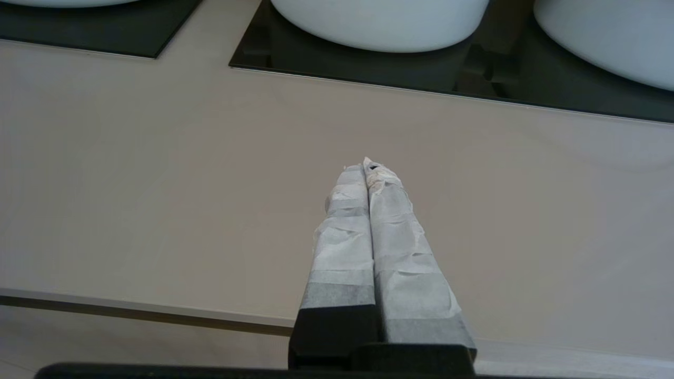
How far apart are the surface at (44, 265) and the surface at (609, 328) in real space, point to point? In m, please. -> 0.395 m.
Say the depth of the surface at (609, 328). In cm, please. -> 23.4 cm.
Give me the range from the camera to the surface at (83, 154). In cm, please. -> 29.1 cm.
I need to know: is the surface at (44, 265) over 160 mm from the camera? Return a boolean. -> True
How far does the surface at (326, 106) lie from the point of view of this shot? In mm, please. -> 350 mm.
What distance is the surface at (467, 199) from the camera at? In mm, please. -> 291 mm.
